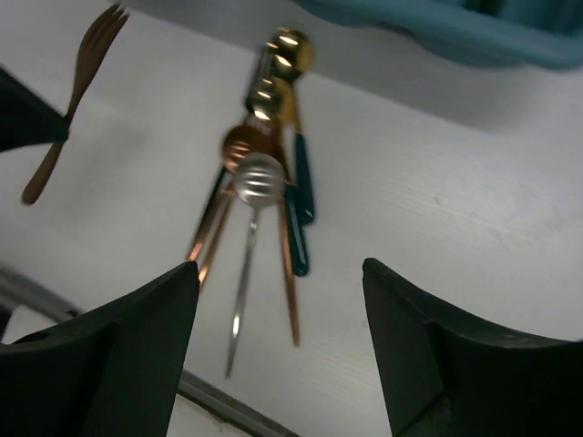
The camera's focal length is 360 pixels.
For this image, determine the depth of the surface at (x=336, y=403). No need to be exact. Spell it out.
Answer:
thirty-one centimetres
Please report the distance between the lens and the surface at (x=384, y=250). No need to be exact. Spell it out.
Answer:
thirty-one centimetres
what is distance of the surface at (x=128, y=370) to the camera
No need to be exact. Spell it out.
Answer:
nine centimetres
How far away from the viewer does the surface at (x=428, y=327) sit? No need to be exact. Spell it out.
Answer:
eight centimetres
